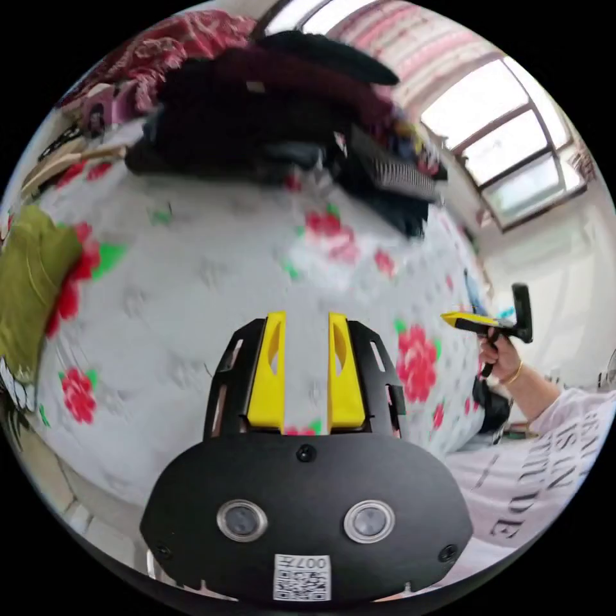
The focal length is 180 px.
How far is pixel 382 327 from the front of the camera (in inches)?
12.06

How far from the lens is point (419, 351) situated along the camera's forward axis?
337 millimetres

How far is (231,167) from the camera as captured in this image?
10.20 inches
